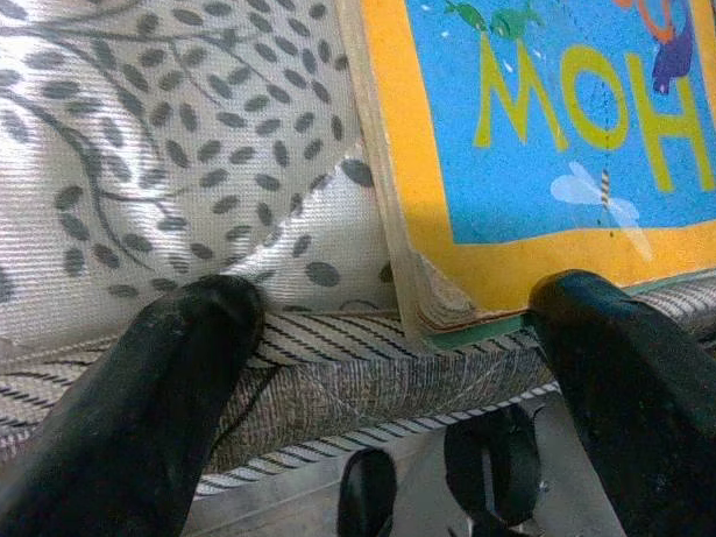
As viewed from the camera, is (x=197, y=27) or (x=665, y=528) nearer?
(x=665, y=528)

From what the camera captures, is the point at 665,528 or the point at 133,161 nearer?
the point at 665,528

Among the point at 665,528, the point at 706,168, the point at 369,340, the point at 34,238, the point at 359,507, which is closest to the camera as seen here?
the point at 665,528

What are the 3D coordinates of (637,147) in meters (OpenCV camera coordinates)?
(0.082, -0.035, 0.137)

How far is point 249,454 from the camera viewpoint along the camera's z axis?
0.100 m

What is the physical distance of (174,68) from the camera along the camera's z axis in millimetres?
94

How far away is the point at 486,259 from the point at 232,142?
5.9 cm

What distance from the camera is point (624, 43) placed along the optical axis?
13.9 centimetres

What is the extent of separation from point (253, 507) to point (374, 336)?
1.806ft

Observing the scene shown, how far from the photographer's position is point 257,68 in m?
0.100

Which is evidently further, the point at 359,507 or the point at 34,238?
the point at 359,507

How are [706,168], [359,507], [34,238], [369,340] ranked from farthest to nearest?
[359,507] > [706,168] > [369,340] > [34,238]

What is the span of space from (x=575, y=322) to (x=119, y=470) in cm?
7.3

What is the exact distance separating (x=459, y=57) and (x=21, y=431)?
0.114m

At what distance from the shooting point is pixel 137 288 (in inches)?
3.60

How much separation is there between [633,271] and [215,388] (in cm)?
11.2

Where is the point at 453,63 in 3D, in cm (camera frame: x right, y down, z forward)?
(2.2, -4.8, 11.0)

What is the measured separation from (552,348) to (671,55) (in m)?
0.119

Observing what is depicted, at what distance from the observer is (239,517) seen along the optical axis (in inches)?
22.10

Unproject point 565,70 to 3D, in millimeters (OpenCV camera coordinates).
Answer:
(56, -53, 127)

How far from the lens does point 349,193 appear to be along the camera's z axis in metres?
0.102

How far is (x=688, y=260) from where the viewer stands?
139 millimetres

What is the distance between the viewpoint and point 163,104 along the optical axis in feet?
0.307
